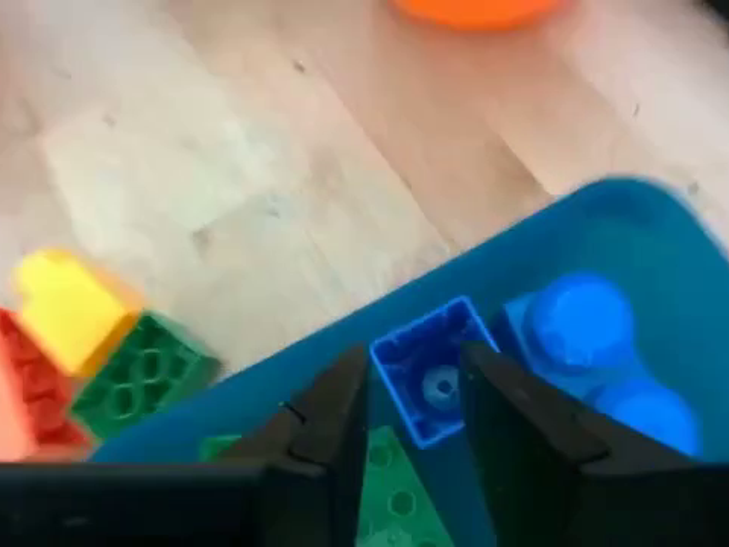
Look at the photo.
<question>Passing an item from the spot of the yellow brick at <81, 309> to the spot of the blue brick at <415, 354>, which image direction does it move: right or left?</question>
<answer>right</answer>
<question>If I stand where the camera is, which way do I move my hand to go from the yellow brick at <81, 309> to the blue brick at <415, 354>, right or left?</question>
<answer>right</answer>
<question>To push the teal tray at <617, 230> aside, should the gripper travel along the left or right part of the frame?</question>
<answer>right</answer>
